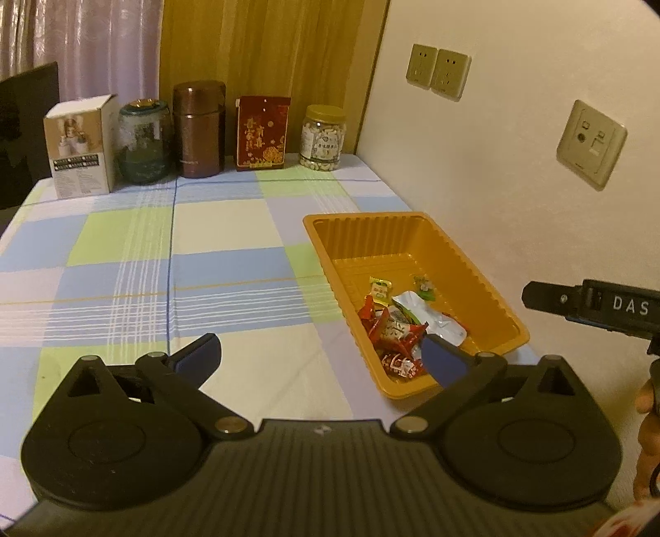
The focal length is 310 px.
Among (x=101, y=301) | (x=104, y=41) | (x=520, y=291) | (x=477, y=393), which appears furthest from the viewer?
(x=104, y=41)

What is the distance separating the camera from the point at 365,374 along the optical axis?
1.041ft

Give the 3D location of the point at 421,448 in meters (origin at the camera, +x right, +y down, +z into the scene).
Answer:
(0.020, 0.038, 0.052)

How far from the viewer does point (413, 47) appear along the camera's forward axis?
50.8 cm

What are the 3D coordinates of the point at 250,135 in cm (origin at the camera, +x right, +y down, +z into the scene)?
(-14.3, -25.6, 58.3)

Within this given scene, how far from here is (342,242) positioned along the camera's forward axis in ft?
1.459

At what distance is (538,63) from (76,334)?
2.299 ft

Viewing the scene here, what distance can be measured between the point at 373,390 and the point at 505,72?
0.480 metres

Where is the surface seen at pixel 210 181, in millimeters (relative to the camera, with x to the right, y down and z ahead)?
(-225, -164, 588)

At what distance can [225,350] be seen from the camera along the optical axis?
0.315 metres

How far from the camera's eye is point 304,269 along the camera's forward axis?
434mm

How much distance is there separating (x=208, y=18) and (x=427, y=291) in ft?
2.171

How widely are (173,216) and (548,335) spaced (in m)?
0.622

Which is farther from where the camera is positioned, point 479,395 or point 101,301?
point 101,301

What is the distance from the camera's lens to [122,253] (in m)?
0.396

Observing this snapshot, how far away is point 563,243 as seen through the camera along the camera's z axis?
31.4 cm

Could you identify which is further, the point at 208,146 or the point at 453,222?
the point at 208,146

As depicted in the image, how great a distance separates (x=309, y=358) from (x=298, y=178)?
0.425m

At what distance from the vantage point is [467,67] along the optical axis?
404 millimetres

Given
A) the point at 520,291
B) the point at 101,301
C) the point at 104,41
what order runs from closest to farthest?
1. the point at 101,301
2. the point at 520,291
3. the point at 104,41

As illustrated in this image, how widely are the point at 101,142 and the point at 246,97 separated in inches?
11.51

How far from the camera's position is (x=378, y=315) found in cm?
35.4

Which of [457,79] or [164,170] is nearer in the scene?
[457,79]
